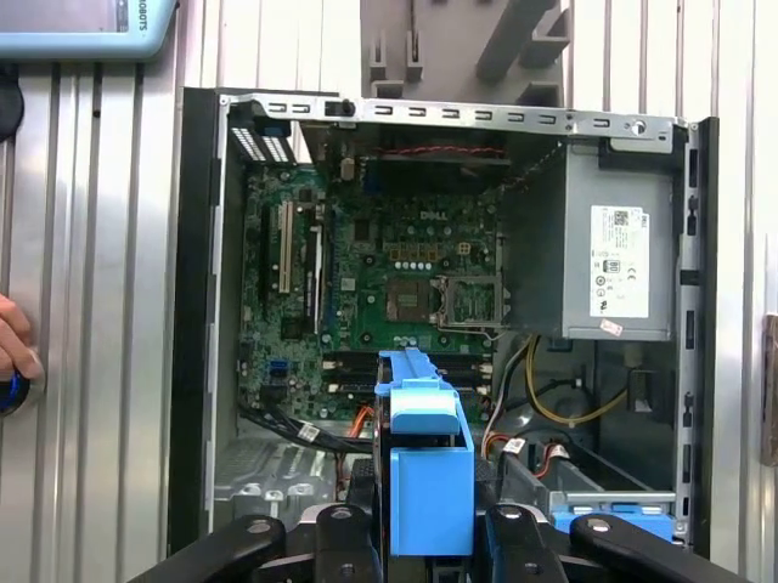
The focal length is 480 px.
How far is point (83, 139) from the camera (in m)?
0.474
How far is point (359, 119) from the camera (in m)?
0.312
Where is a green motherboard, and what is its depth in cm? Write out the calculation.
Location: (355, 273)
Endpoints: (243, 290), (502, 299)
Apparent span = sqrt((502 - 243)^2 + (299 - 290)^2) = 259 px
Real span ≈ 24.4 cm
Distance = focal length * real span / apparent span = 480 * 24.4 / 259 = 45.2 cm
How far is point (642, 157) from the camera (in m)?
0.330
